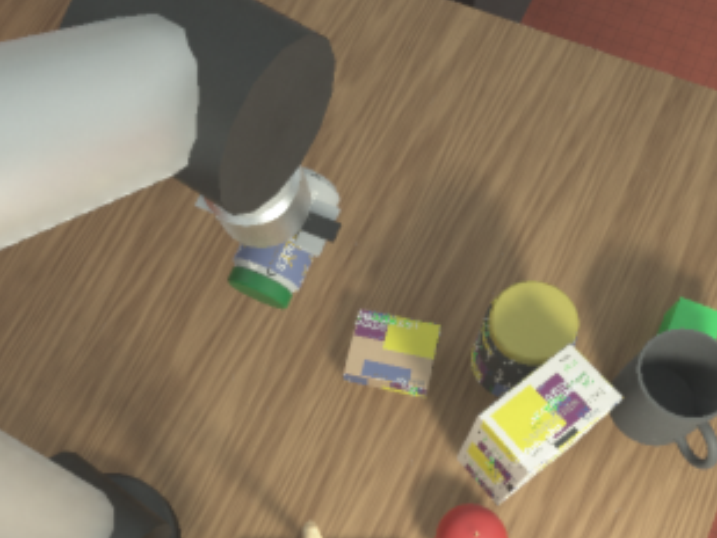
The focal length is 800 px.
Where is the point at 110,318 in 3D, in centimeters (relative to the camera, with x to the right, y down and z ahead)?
(-26.9, 5.4, 85.0)

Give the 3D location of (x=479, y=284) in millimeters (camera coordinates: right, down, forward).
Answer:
(126, 19, 864)

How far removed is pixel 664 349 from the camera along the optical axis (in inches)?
30.69

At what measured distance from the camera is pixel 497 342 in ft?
2.347

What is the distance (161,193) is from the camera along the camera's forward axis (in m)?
0.917

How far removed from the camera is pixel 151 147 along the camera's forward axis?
0.376 m

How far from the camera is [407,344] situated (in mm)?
806

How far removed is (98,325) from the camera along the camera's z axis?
84.7 cm

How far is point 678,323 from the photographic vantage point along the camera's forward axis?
2.614 ft

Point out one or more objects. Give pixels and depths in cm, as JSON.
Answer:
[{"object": "jar", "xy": [523, 335], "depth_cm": 71.5}, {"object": "mug", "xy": [678, 386], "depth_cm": 81.0}, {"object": "box", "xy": [534, 423], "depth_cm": 63.4}]

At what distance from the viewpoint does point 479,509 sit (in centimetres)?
71.3
